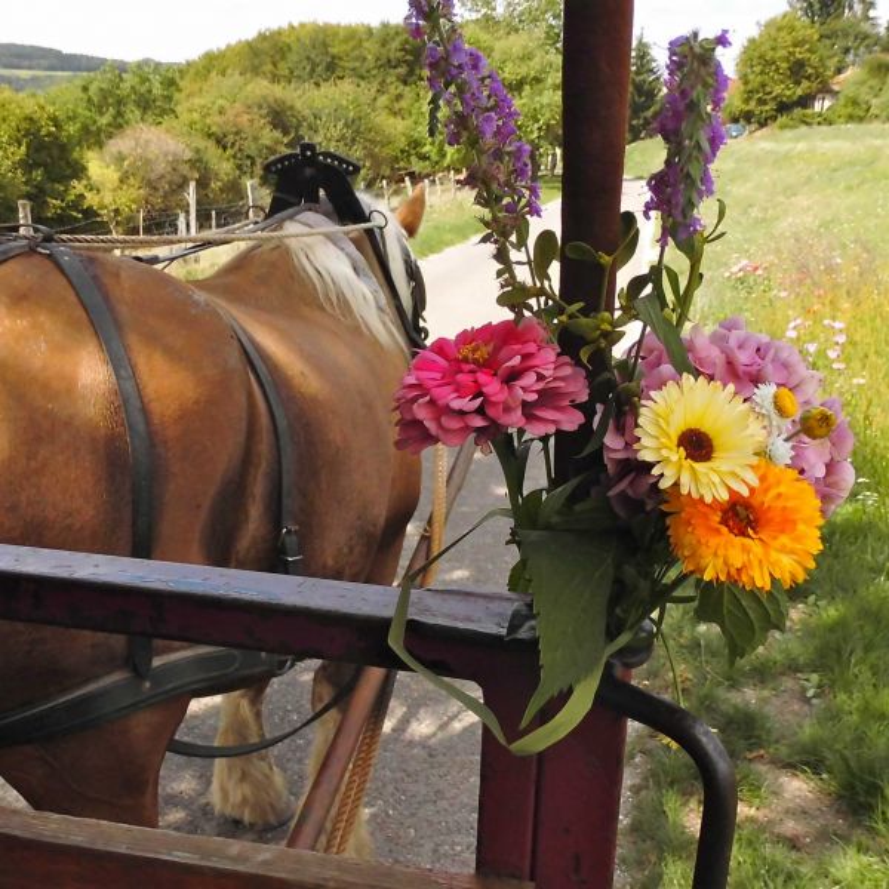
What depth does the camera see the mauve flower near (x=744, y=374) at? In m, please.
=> ~0.961 m
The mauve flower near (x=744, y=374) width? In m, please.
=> ~0.160 m
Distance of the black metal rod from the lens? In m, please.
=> ~0.956 m
